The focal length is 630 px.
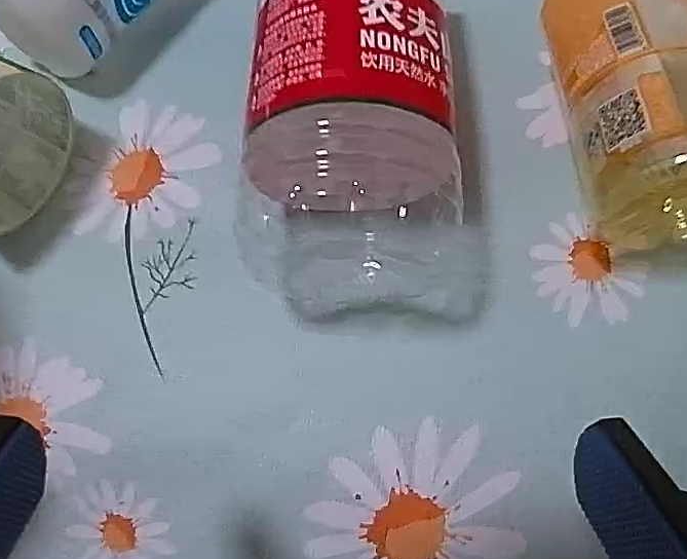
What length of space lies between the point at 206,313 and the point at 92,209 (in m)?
0.06

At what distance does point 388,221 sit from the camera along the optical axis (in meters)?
0.19

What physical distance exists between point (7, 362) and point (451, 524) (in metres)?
0.16

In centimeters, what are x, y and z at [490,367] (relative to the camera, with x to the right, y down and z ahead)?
(4.5, 2.7, 18.8)

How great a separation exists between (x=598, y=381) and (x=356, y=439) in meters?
0.08

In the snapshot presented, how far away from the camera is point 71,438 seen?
0.635ft

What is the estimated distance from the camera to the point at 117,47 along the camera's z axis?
0.25 m

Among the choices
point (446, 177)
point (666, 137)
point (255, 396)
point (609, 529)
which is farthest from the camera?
point (255, 396)

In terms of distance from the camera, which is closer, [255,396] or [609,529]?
[609,529]

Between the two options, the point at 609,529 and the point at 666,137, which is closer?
the point at 609,529

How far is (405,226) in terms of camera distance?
0.19 metres

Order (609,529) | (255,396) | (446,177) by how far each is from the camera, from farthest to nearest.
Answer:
(255,396), (446,177), (609,529)

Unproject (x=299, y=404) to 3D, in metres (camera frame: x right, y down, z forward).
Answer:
(-0.013, 0.038, 0.191)

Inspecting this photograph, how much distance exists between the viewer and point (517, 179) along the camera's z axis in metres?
0.21

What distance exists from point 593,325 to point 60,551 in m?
0.19

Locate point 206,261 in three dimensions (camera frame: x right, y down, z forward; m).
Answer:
(-0.046, -0.006, 0.210)

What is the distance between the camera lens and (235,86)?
23.3 centimetres

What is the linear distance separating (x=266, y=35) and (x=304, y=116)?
3.7 centimetres

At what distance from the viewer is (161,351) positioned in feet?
0.66

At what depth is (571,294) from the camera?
0.630 feet

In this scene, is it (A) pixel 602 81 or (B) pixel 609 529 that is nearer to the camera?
(B) pixel 609 529

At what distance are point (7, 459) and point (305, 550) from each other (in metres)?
0.11

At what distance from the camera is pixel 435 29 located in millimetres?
174
